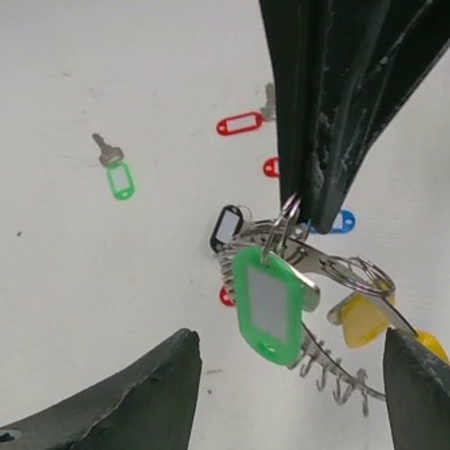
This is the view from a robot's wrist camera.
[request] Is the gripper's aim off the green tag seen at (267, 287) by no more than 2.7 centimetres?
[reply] yes
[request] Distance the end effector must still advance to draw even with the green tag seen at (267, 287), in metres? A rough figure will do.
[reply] 0.01
